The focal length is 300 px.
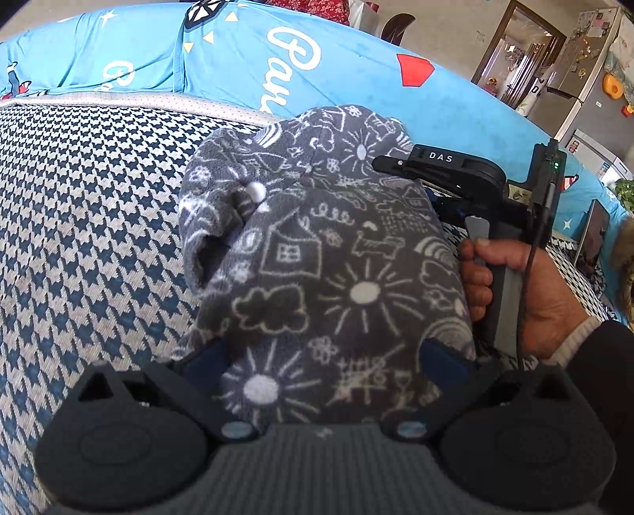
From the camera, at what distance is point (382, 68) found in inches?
13.26

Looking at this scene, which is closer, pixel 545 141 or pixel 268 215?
pixel 268 215

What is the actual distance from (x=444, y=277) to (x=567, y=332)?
0.13 metres

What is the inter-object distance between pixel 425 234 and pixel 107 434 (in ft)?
0.73

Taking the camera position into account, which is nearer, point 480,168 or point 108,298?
point 108,298

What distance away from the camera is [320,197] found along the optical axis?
0.661 ft

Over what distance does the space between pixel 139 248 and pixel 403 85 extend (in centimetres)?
38.8

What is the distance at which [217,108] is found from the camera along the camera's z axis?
0.34 metres

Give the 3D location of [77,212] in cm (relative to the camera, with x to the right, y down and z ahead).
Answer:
(-22.6, -5.6, 19.6)

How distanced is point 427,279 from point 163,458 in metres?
0.17

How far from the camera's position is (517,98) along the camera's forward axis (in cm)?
282.7

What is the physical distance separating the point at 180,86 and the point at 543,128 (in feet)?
7.12

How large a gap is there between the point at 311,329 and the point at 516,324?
0.559 feet

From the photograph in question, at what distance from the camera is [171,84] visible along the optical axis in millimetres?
336

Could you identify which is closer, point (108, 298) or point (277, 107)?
point (108, 298)

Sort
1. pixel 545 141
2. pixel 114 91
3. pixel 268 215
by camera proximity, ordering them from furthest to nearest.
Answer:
pixel 545 141 > pixel 114 91 > pixel 268 215

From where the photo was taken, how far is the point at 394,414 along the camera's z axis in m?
0.13

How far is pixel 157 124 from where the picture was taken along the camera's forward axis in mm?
303

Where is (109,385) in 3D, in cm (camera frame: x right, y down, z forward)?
(-6.1, 3.2, 6.3)

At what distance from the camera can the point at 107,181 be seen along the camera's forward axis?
22.6cm

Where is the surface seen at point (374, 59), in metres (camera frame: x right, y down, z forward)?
(0.071, -0.299, 0.330)

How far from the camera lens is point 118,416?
52 mm

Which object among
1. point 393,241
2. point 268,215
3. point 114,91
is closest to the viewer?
point 268,215
